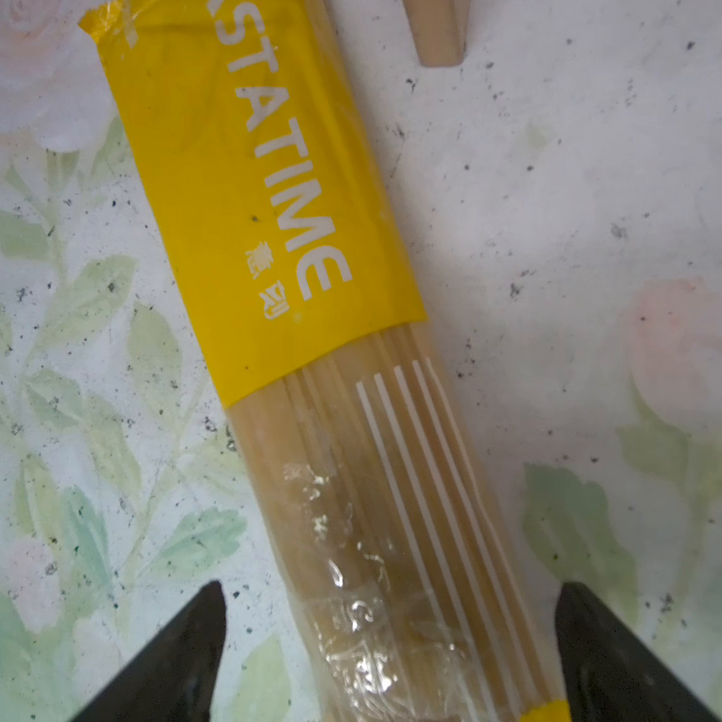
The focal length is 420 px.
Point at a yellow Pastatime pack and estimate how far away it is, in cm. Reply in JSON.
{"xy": [216, 45], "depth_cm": 13.7}
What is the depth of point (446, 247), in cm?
14.5
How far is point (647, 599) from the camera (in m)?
0.127
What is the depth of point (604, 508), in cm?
13.1
